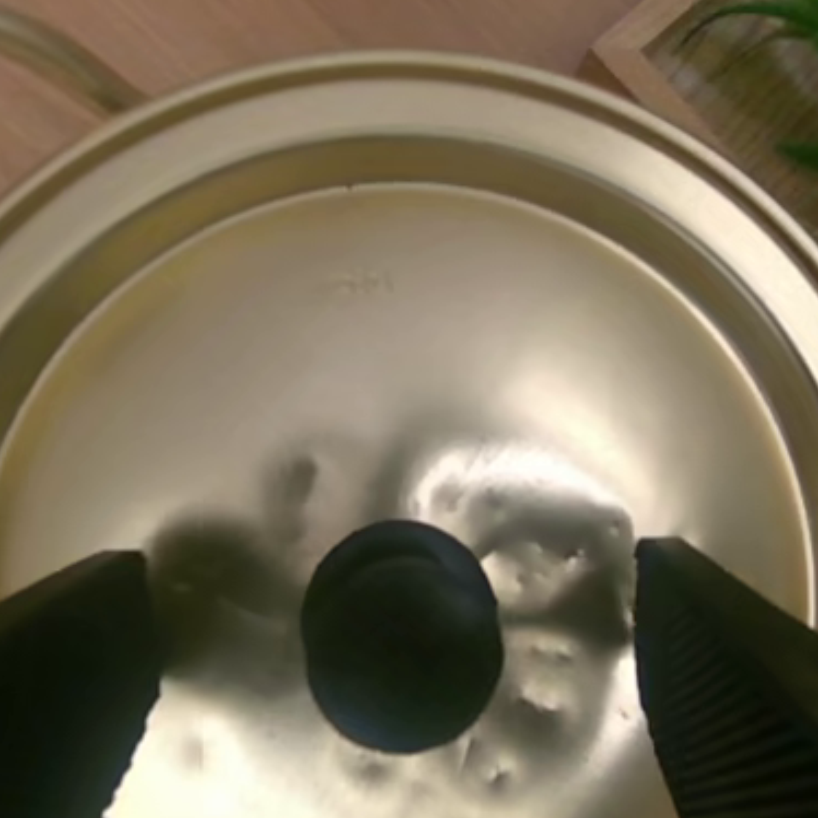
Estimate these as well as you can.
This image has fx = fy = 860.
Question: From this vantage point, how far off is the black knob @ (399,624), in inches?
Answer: Approximately 4.0 in.

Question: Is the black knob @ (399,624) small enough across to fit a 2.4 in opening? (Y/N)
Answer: Y

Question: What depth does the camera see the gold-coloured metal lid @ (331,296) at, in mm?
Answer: Around 133 mm.

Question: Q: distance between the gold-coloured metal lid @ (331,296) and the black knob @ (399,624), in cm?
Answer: Roughly 5.5 cm.

